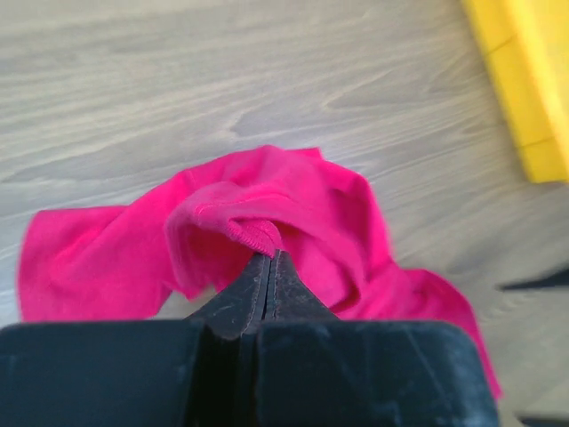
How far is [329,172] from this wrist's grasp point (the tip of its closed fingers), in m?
0.160

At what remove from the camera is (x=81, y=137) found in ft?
0.962

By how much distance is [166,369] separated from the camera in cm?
3.2

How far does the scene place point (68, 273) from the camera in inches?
10.70

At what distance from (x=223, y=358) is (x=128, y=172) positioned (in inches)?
11.51

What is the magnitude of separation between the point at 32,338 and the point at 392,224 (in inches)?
14.47

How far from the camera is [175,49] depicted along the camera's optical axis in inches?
12.76

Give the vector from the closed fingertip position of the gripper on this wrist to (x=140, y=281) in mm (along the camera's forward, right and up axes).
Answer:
(142, -117, -37)

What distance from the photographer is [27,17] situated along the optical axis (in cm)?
29.0

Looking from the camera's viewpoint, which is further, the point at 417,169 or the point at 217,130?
the point at 417,169

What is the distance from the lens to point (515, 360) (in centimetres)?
40.6

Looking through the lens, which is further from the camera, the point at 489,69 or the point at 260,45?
the point at 489,69

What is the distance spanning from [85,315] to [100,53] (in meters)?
0.225

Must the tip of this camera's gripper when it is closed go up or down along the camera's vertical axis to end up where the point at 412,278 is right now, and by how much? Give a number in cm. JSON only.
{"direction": "down", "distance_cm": 4.4}

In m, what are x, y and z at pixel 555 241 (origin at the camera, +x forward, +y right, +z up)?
(0.443, 0.346, -0.030)

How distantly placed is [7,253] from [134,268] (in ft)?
0.311

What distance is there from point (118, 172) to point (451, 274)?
35.8 centimetres

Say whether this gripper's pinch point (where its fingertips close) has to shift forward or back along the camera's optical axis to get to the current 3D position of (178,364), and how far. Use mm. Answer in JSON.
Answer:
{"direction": "back", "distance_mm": 115}

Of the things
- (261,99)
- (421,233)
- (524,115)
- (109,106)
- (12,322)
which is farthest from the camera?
(524,115)

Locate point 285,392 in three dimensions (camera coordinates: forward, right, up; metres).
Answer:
(0.030, 0.000, -0.015)

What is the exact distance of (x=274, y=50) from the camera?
1.160 ft

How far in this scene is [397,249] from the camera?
373 mm

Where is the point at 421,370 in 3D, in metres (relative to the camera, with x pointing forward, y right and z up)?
(0.031, 0.012, -0.014)

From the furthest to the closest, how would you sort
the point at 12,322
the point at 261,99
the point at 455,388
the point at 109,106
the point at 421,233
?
the point at 421,233 → the point at 261,99 → the point at 109,106 → the point at 12,322 → the point at 455,388

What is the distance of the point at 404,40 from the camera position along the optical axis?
0.404 m

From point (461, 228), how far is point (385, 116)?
6.14 inches

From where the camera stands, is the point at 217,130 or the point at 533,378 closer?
the point at 217,130
